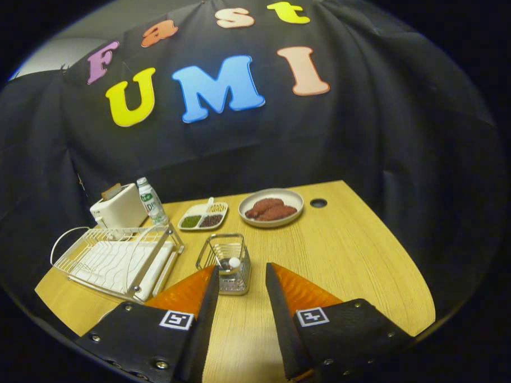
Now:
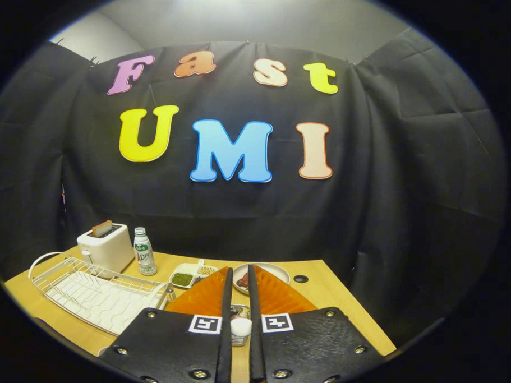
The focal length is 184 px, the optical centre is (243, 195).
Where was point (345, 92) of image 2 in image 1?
[318, 21]
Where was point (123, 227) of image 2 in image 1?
[131, 185]
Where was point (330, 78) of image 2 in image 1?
[297, 12]
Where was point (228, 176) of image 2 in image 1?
[219, 109]
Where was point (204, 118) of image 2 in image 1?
[181, 68]
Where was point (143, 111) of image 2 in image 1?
[124, 83]
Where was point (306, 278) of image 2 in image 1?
[325, 202]
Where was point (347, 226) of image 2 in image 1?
[364, 144]
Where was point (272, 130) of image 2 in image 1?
[252, 59]
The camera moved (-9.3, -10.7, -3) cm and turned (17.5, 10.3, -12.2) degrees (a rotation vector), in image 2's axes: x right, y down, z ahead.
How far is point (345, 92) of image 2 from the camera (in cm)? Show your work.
In image 1: (318, 21)
Lens distortion: too large to triangulate
Depth ≈ 72.3 cm
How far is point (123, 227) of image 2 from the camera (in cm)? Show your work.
In image 1: (131, 185)
Lens distortion: too large to triangulate
Depth ≈ 56.0 cm
